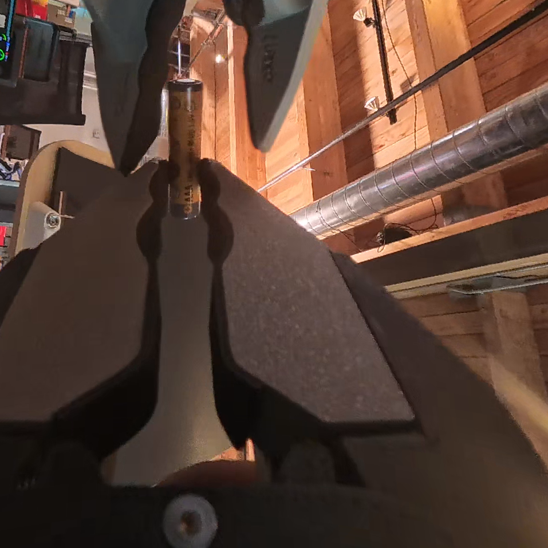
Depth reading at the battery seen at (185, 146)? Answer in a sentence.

That's 131 millimetres.

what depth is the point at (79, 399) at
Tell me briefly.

Estimated at 65 millimetres.

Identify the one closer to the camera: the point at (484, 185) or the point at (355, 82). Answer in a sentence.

It looks like the point at (484, 185) is nearer.

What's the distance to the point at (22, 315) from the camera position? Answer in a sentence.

Its depth is about 75 millimetres.

